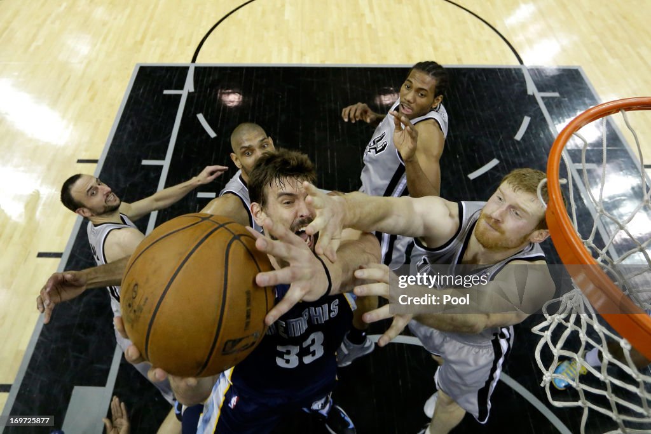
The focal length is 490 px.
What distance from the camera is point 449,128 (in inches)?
199

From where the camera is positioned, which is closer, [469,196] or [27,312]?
[27,312]

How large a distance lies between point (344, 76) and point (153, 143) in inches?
87.6

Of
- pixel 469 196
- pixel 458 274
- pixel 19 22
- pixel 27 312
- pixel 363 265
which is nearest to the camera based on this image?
pixel 363 265

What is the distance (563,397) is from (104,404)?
3.04 metres

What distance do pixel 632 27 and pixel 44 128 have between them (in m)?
7.14

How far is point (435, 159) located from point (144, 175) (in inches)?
107

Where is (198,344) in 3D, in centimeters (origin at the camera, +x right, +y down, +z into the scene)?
(-43, 43, 166)

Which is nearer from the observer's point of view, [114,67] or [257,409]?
[257,409]

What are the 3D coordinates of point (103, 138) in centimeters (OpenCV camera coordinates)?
(-226, -80, 502)

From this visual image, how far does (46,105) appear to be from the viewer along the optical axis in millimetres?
5383

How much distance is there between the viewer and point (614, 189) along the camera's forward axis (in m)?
4.50

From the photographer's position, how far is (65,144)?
16.4 feet

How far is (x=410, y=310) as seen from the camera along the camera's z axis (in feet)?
6.58

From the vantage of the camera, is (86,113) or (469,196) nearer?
(469,196)

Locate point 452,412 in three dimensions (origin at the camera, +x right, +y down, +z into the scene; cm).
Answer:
(76, 116, 293)

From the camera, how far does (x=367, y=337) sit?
3.50 metres

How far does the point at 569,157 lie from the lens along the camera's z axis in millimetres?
4789

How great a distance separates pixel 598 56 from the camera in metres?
5.95

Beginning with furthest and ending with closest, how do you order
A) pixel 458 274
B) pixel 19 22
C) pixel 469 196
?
pixel 19 22
pixel 469 196
pixel 458 274

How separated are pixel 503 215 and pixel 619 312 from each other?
2.53 ft

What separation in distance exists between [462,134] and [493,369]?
2.86m

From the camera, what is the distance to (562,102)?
17.4ft
